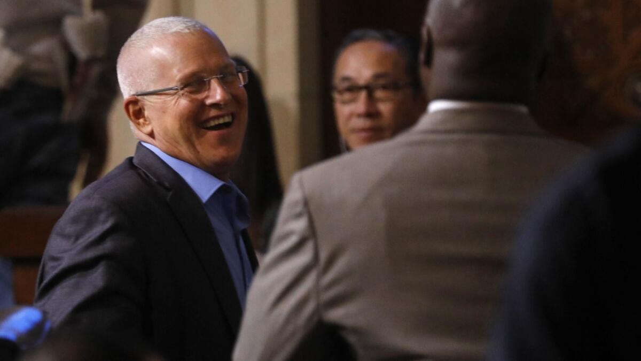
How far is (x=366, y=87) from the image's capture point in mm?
8516

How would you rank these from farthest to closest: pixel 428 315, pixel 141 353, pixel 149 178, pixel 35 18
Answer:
pixel 35 18 > pixel 149 178 > pixel 428 315 > pixel 141 353

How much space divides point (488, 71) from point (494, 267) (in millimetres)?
374

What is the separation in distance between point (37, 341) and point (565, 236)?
4.25ft

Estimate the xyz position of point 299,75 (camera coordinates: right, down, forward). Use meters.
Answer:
(-0.11, -0.56, 11.97)

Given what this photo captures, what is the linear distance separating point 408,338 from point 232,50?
28.2 feet

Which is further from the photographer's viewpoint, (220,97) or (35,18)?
(35,18)

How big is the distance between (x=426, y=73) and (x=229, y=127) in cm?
189

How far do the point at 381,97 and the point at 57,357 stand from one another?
19.5ft

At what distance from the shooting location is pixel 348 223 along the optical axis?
11.8ft

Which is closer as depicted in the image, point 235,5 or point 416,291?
point 416,291

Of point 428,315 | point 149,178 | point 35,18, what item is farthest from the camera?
point 35,18

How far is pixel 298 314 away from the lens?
3.60m

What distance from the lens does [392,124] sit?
329 inches

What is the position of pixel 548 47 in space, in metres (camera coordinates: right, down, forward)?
(0.40, -0.24, 3.95)

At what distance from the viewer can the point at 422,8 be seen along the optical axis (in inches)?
495

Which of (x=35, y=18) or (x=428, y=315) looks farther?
(x=35, y=18)

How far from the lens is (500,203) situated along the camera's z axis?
141 inches

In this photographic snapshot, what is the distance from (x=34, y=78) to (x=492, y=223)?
771 centimetres

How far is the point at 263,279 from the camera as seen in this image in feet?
12.3

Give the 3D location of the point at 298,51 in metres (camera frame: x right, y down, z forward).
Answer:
(-0.12, -0.69, 11.99)

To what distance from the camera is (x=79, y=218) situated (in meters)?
4.91

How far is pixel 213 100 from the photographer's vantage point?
18.8ft
